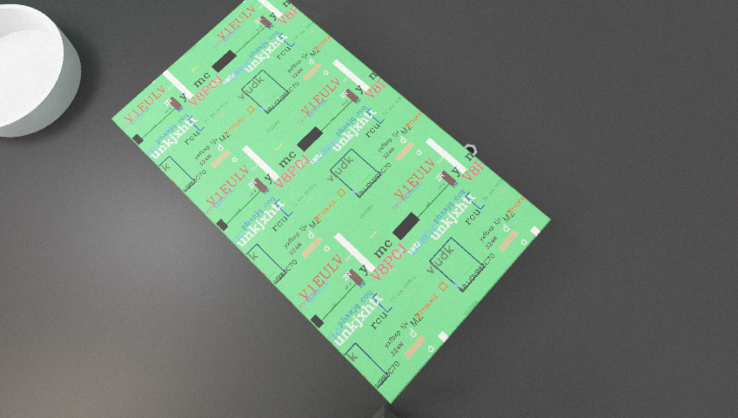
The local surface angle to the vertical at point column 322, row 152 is 90°.
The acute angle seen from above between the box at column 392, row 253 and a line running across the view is 43°.
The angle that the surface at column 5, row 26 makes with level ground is 78°.
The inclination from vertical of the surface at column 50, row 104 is 9°.
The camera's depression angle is 78°.
